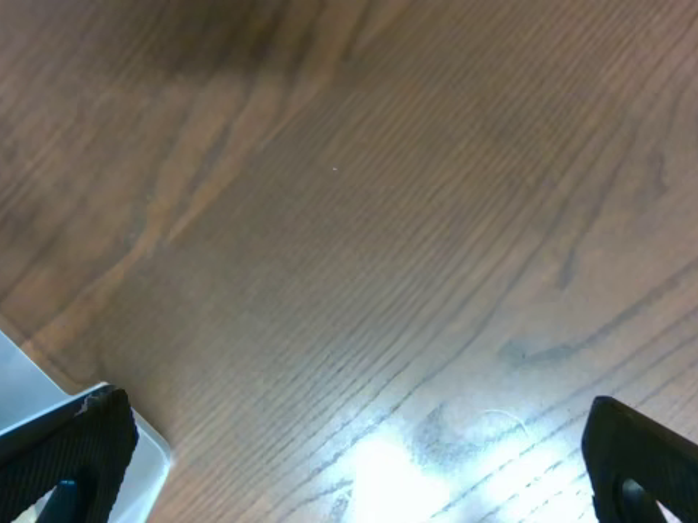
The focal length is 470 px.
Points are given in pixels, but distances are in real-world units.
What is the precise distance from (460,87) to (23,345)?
29.6cm

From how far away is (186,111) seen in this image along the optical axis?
0.266 meters

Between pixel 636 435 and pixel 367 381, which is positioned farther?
pixel 367 381

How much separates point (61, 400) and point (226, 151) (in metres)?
0.179

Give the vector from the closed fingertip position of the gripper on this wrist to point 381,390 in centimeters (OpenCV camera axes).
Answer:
(1.9, 4.2, 18.5)

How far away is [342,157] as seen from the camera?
267mm

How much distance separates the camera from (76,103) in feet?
0.875

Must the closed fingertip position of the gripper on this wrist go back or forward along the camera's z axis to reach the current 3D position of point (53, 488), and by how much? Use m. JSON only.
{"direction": "back", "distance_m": 0.018}

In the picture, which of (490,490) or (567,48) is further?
(490,490)

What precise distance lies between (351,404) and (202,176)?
159 mm

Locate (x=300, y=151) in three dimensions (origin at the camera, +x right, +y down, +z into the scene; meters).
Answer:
(-0.027, -0.062, 0.267)

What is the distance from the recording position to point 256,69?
26.3 cm

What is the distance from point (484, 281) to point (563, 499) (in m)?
0.144

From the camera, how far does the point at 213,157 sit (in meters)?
0.268

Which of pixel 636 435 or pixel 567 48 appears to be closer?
pixel 636 435

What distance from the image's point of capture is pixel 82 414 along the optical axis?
0.080 m

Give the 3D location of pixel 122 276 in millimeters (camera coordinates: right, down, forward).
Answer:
(-132, 9, 276)

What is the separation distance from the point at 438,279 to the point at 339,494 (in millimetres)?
145

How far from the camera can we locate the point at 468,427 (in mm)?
282

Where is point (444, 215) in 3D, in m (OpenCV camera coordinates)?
(0.054, -0.026, 0.269)

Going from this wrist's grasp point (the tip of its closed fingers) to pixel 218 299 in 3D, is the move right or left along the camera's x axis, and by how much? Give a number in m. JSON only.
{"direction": "left", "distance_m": 0.076}

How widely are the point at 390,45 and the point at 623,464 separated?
238 millimetres

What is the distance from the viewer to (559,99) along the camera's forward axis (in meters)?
0.261

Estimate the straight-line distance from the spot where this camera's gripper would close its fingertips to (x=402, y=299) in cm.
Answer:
18.3

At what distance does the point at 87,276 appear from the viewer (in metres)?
0.277
